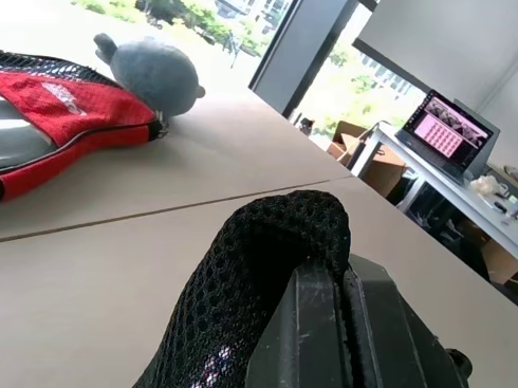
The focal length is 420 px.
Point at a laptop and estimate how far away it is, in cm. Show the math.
Pixel: (442, 132)
Edge pixels: (415, 113), (476, 156)
Size in pixels = √((476 − 415)² + (156 − 113)²) = 75 px
Actual size ≈ 20.0 cm
Distance = focal length × actual size ÷ size in pixels = 420 × 20.0 ÷ 75 = 112.0 cm
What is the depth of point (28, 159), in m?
0.231
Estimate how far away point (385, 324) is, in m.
0.068
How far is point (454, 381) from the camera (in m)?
0.062
